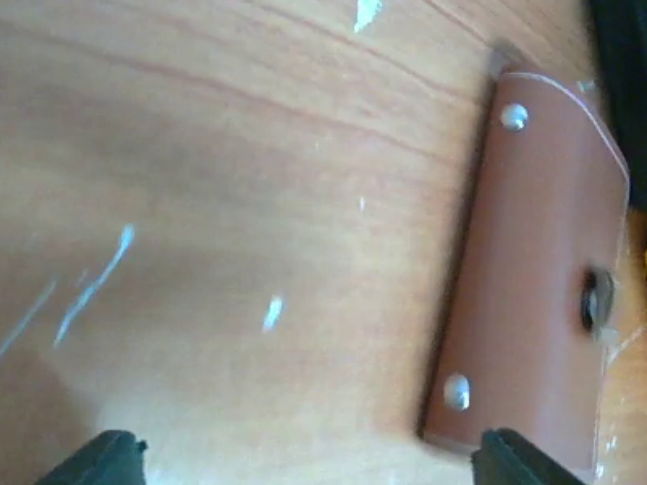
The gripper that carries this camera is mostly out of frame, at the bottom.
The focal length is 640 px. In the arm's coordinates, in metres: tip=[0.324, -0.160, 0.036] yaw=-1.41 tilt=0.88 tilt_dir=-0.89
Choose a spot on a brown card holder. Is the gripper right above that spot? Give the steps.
Brown card holder: at (523, 353)
Where the gripper would land: (196, 427)
Error right in the picture ≈ 0.088 m
Error up in the picture ≈ 0.002 m
Picture right, in the arm's axes = (cos(yaw), sin(yaw)) = (cos(-1.41), sin(-1.41)) = (0.160, -0.987)
Picture up, in the arm's axes = (-sin(yaw), cos(yaw)) = (0.987, 0.160)
Move = error right × picture right + error up × picture up = 0.088 × (0.160, -0.987) + 0.002 × (0.987, 0.160) = (0.016, -0.087) m
Target = tip + move = (0.324, -0.160) + (0.016, -0.087) = (0.340, -0.247) m
Length of the move = √(0.016² + (-0.087)²) = 0.088 m
Lined up (within 0.02 m)? 0.088 ≥ 0.02, so no
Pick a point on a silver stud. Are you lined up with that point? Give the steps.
Silver stud: at (513, 115)
Where the gripper would land: (196, 427)
Error right in the picture ≈ 0.097 m
Error up in the picture ≈ 0.064 m
Picture right, in the arm's axes = (cos(yaw), sin(yaw)) = (cos(-1.41), sin(-1.41)) = (0.160, -0.987)
Picture up, in the arm's axes = (-sin(yaw), cos(yaw)) = (0.987, 0.160)
Move = error right × picture right + error up × picture up = 0.097 × (0.160, -0.987) + 0.064 × (0.987, 0.160) = (0.079, -0.085) m
Target = tip + move = (0.324, -0.160) + (0.079, -0.085) = (0.403, -0.245) m
Length of the move = √(0.079² + (-0.085)²) = 0.116 m
Lined up (within 0.02 m)? 0.116 ≥ 0.02, so no
